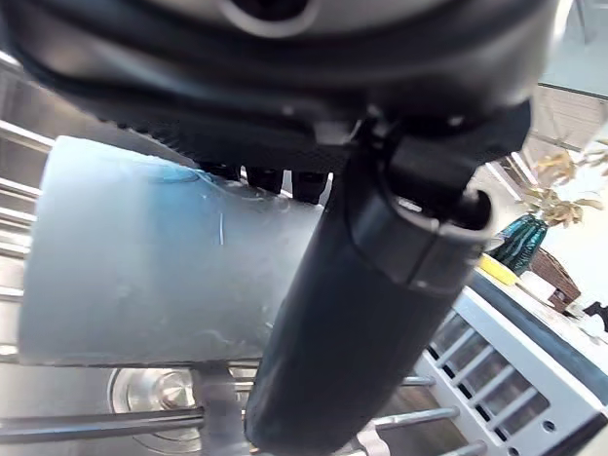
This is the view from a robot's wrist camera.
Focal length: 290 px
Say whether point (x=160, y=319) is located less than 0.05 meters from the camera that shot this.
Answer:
Nope.
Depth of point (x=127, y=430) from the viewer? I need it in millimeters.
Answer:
83 millimeters.
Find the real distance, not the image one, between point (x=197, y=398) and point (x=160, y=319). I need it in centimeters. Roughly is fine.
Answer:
4 centimeters.
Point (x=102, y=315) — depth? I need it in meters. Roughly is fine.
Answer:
0.08 meters.
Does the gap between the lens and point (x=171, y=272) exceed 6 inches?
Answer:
Nope.
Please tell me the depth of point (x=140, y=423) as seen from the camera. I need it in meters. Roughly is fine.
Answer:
0.09 meters.
